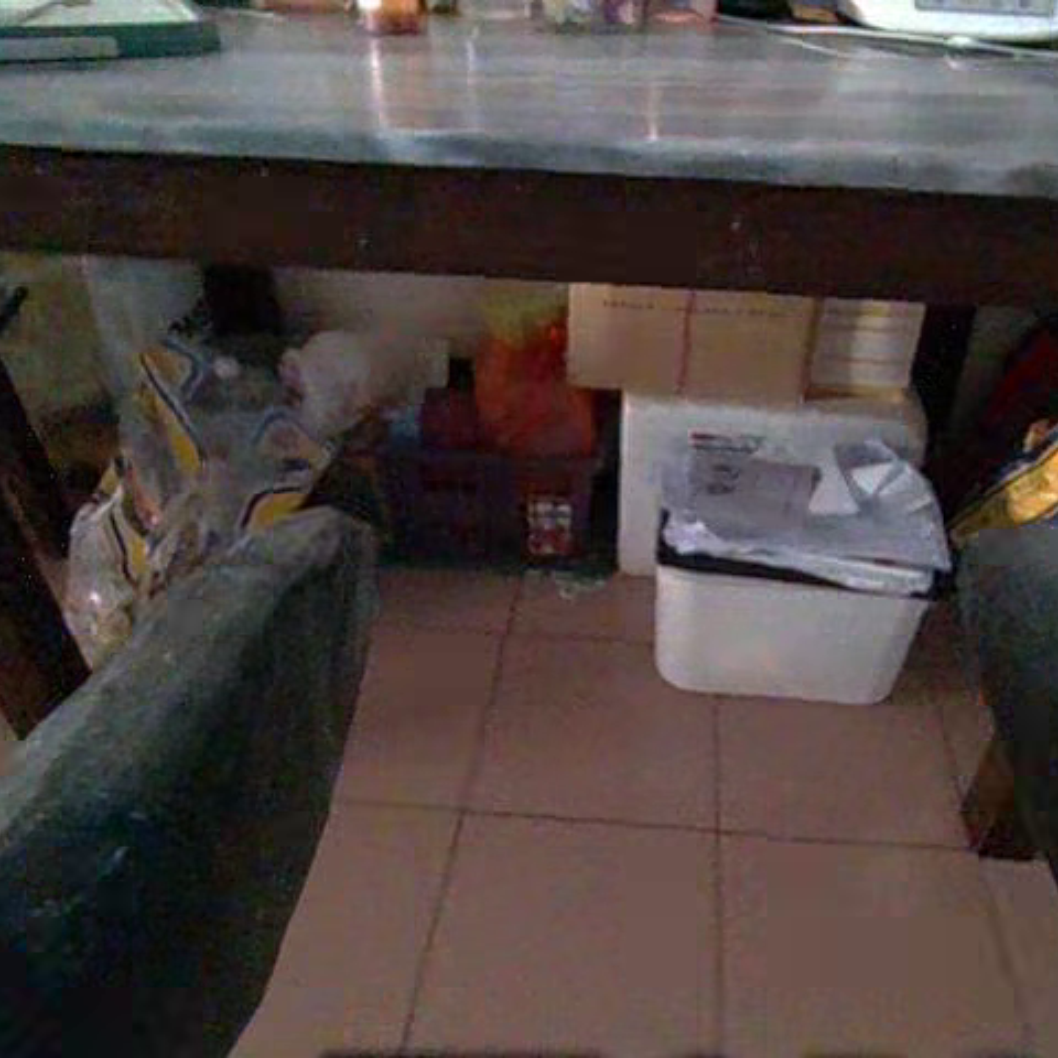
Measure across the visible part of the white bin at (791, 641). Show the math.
Actual size ≈ 28.6 cm
Edges: (657, 624), (904, 657)
Apparent size = √((904 − 657)² + (657 − 624)²) = 249 px
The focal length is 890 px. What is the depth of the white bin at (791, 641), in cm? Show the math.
Depth = focal length × actual size / apparent size = 890 × 28.6 / 249 = 102.2 cm
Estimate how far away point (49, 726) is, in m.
0.06
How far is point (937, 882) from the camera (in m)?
0.91
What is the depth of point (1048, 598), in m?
0.08
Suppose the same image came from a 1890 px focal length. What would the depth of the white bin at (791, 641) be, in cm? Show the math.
Depth = focal length × actual size / apparent size = 1890 × 28.6 / 249 = 217.1 cm
